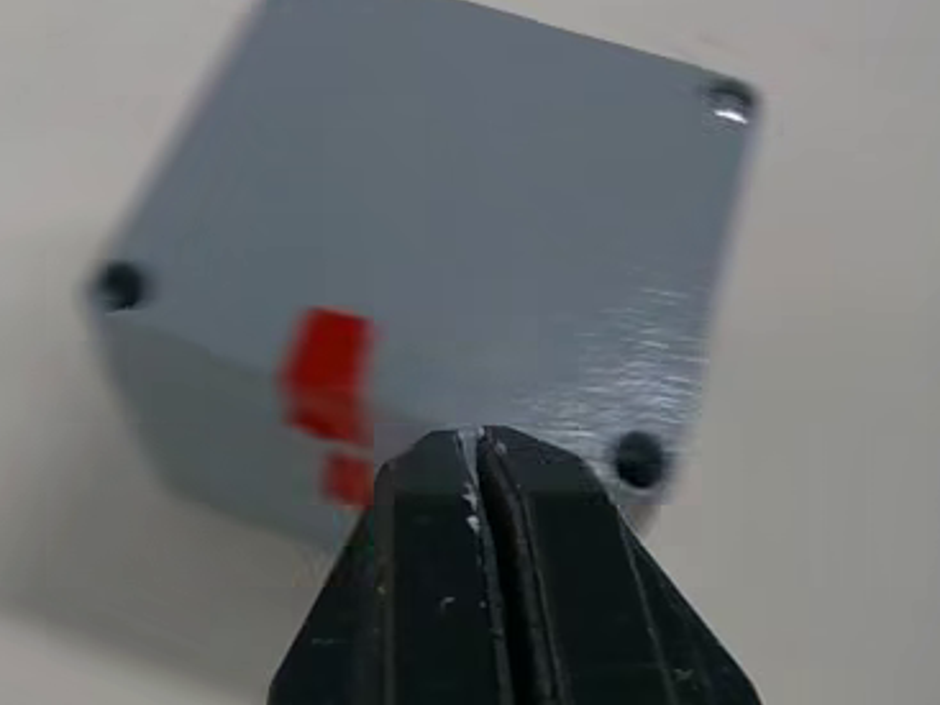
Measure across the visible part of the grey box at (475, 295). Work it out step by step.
Actual size ≈ 6.5 cm
Opposite edges: (142, 200), (704, 361)
Size in the image = √((704 − 142)² + (361 − 200)²) = 585 px
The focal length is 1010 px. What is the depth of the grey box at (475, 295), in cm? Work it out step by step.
Distance from the camera = focal length × actual size / size in the image = 1010 × 6.5 / 585 = 11.2 cm
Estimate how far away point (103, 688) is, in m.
0.128
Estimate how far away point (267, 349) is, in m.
0.105
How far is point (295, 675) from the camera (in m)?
0.063
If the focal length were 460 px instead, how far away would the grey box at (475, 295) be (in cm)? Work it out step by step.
Distance from the camera = focal length × actual size / size in the image = 460 × 6.5 / 585 = 5.1 cm
